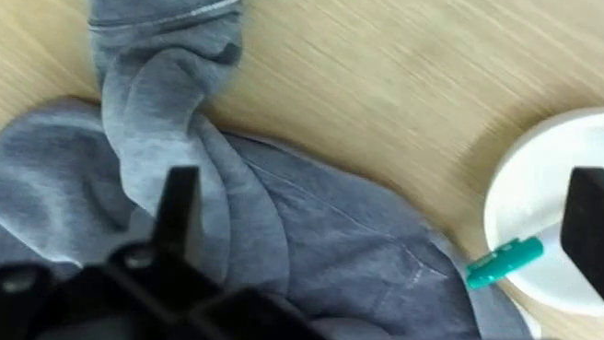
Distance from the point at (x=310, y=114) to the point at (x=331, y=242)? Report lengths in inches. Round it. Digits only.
4
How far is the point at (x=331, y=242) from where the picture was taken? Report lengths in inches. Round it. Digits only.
19
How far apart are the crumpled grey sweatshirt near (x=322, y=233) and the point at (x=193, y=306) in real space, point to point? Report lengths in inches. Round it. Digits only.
15
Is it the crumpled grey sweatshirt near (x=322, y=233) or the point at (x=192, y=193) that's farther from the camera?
crumpled grey sweatshirt near (x=322, y=233)
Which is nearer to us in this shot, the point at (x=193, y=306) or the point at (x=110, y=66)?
point at (x=193, y=306)
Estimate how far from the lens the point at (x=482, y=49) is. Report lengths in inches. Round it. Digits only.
17
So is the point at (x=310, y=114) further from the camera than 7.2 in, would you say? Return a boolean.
True
